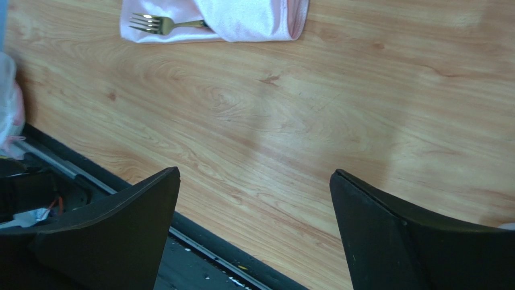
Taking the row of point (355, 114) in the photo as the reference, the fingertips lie below it.
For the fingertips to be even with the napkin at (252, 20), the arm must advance 19.4 centimeters.
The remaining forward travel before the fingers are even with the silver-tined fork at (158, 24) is 25.2 centimeters.
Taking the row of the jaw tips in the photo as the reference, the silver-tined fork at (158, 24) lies above it.
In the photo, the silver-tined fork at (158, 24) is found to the left of the gripper.
